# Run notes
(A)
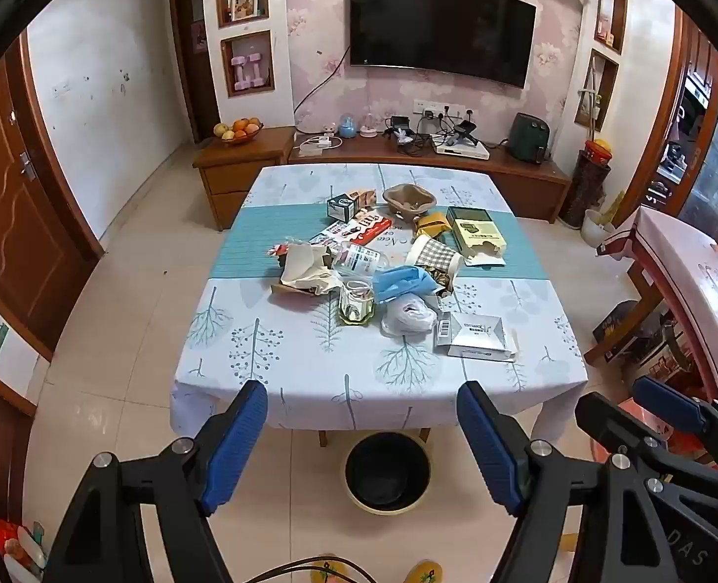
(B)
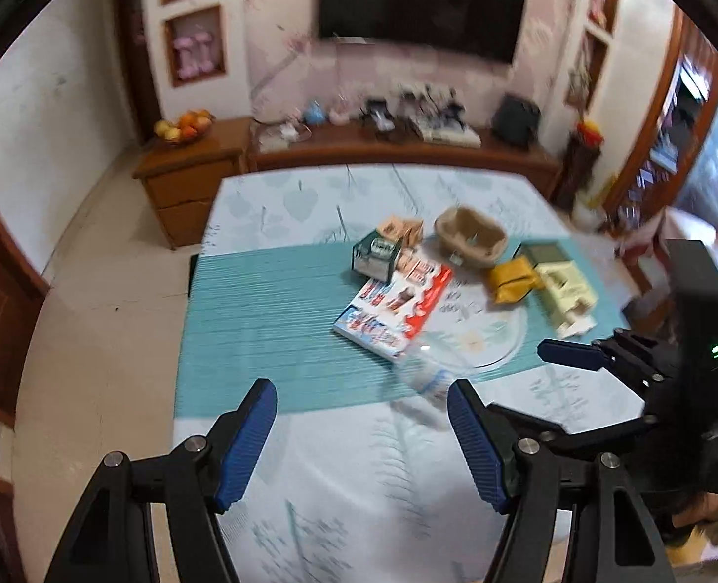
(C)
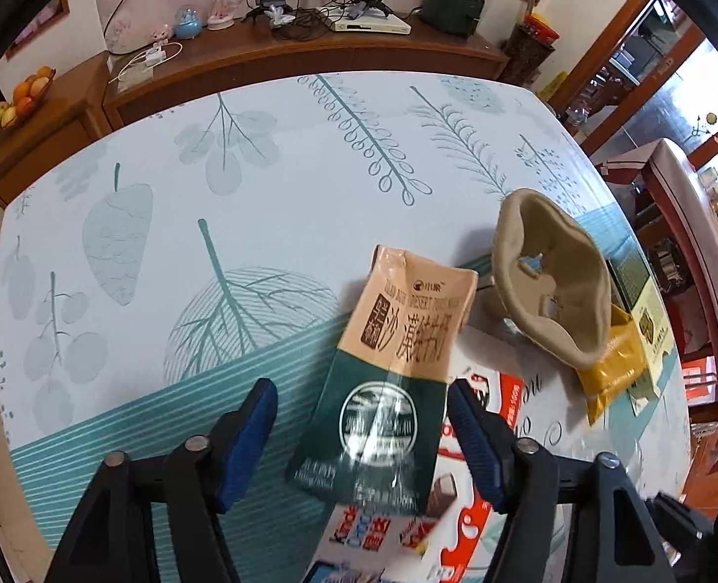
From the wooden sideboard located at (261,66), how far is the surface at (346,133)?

85.7 centimetres.

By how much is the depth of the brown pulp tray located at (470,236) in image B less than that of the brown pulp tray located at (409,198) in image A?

21.9 centimetres.

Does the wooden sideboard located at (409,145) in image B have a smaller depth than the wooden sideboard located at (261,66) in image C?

No.

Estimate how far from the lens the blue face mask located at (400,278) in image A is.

42.2 centimetres.

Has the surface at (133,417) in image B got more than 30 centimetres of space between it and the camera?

Yes.

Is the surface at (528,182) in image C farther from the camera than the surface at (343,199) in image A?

No.

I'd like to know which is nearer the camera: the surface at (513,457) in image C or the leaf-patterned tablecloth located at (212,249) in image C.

The surface at (513,457) in image C.

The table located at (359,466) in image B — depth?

24.9 centimetres.

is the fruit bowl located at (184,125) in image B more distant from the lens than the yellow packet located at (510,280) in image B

Yes.

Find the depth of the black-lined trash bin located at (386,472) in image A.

84.9 centimetres.

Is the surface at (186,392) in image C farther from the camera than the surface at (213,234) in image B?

No.

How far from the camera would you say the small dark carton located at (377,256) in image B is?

35.1 centimetres.

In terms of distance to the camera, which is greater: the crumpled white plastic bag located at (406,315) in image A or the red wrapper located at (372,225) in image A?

The red wrapper.

